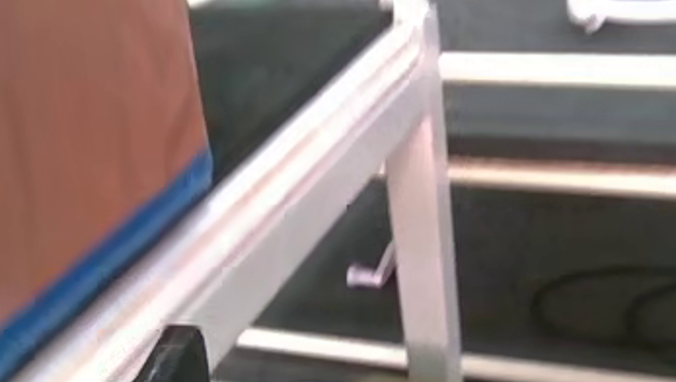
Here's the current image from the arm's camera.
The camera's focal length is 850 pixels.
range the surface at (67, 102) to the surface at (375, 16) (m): 0.279
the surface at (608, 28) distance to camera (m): 1.111
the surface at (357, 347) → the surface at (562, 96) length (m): 0.488
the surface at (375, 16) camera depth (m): 0.454
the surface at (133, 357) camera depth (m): 0.240
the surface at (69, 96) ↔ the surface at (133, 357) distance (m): 0.080
